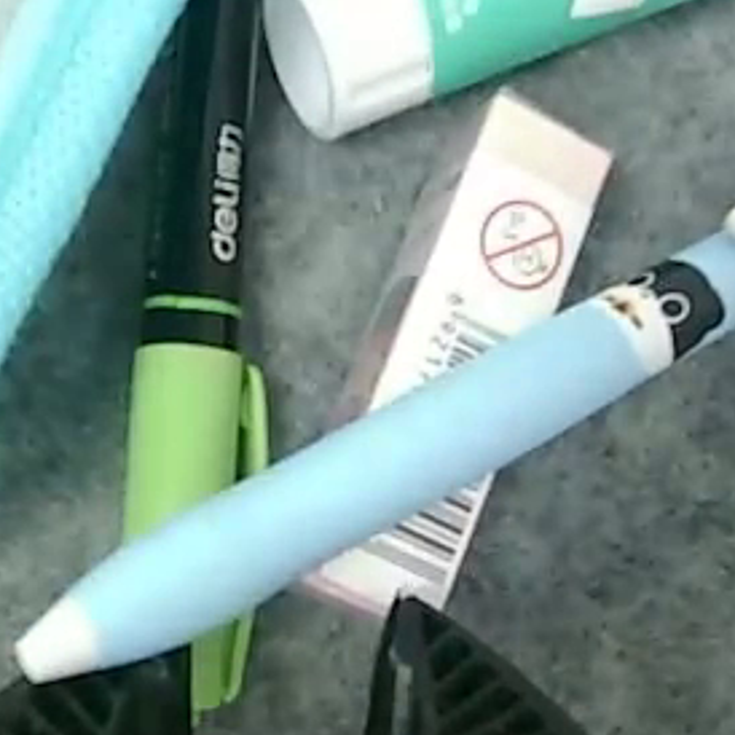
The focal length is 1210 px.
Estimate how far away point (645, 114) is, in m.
0.15
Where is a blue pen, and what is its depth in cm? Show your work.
Position in the image: (478, 435)
Edges: (499, 344), (551, 438)
Span in the image = sqrt((551 - 499)**2 + (438 - 344)**2) = 107 px
Real span ~ 1.1 cm
Distance from the camera = focal length * real span / span in the image = 1210 * 1.1 / 107 = 12.4 cm
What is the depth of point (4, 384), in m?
0.13
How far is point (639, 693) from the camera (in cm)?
14.1
